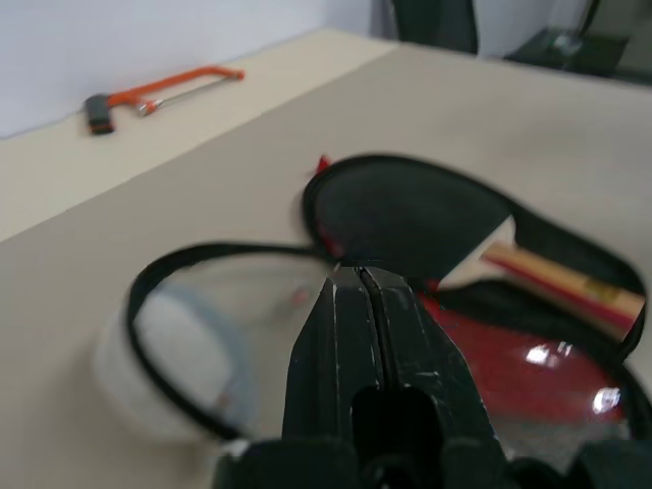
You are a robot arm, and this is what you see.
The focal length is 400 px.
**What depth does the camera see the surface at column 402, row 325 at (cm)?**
Roughly 6.9 cm from the viewpoint.

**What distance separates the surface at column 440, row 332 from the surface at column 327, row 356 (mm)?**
The distance is about 20 mm.

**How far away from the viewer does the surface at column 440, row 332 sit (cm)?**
Maybe 6.9 cm.

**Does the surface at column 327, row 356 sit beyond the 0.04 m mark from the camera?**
yes

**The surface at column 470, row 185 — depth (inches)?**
The depth is 15.3 in.

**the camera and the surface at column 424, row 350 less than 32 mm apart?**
no

